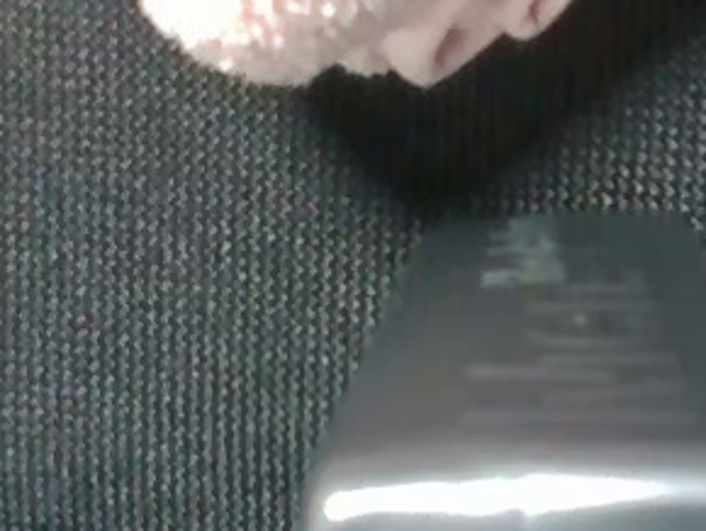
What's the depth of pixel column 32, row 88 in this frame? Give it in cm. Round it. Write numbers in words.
Nineteen centimetres.
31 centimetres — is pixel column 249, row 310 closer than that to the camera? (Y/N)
Y.
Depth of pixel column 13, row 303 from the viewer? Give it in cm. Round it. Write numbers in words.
Twenty centimetres.
